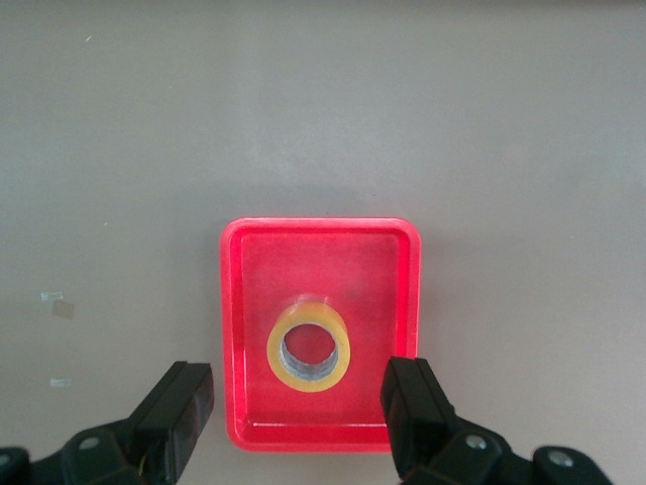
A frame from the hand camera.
Q: farther from camera: the point at (145, 90) than the point at (443, 453)?
A: yes
Q: How far apart are the point at (567, 281) and the point at (443, 453) in real space, point to point in metres?
A: 0.540
Q: Give the depth of the point at (446, 146) relative to the camera. Answer in metres.
A: 0.524
Q: What depth does the camera see the point at (232, 370) at in metres?
A: 0.539
Q: Depth reading at the point at (323, 335) in metres?
A: 0.560
